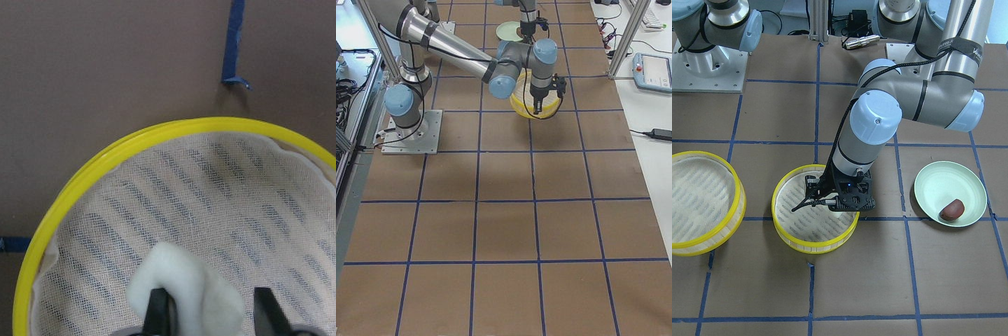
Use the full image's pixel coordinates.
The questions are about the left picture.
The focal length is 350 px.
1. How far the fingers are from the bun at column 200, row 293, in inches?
0.4 inches
